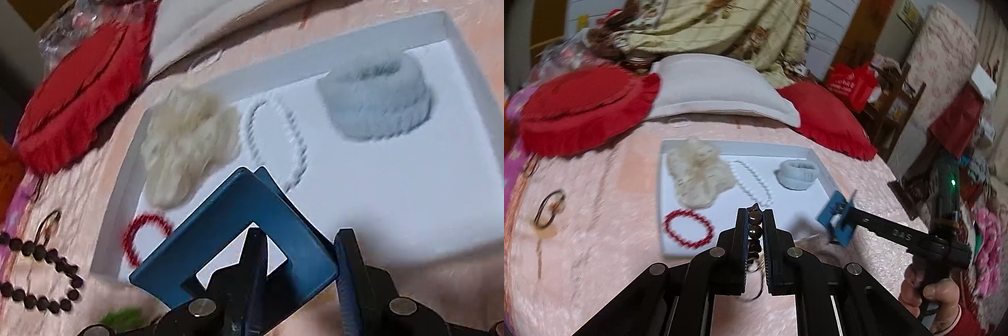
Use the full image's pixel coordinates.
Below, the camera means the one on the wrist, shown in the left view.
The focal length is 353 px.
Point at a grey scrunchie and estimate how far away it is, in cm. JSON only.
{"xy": [375, 101], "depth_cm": 23.5}
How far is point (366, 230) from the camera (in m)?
0.22
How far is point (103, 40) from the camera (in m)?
0.49
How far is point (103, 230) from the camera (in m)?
0.29
